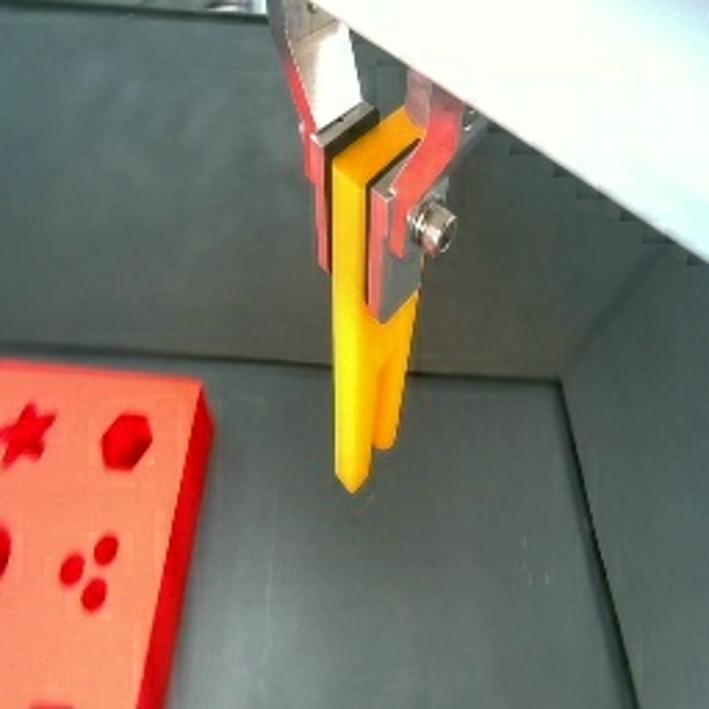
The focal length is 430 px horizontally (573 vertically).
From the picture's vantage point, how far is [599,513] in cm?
33.3

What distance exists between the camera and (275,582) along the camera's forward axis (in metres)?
0.312

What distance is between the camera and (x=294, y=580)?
1.031ft

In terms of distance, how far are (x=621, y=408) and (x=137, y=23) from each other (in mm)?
452

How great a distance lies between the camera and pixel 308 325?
381mm

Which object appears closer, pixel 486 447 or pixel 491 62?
pixel 491 62

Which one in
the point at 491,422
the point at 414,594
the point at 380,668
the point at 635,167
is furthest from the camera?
the point at 491,422

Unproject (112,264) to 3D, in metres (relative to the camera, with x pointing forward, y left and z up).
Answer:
(0.371, 0.202, 0.058)

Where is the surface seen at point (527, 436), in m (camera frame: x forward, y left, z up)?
(0.375, -0.158, -0.054)

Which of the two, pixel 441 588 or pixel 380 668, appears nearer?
pixel 380 668

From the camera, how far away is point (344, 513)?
1.109ft

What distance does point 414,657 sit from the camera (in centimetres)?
29.6

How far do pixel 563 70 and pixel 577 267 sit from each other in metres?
0.351

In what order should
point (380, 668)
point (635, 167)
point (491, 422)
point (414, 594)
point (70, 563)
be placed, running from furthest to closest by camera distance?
point (491, 422)
point (414, 594)
point (380, 668)
point (70, 563)
point (635, 167)

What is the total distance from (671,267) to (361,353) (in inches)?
12.99

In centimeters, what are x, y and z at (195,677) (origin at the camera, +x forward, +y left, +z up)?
(28.4, 10.0, -16.1)

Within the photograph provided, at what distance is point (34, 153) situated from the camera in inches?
13.91

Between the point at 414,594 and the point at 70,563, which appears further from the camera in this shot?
the point at 414,594

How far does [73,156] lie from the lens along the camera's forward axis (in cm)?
35.4

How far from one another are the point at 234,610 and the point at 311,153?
0.260 m

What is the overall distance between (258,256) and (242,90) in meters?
0.100

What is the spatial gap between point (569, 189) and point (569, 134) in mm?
338

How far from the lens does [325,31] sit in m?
0.117
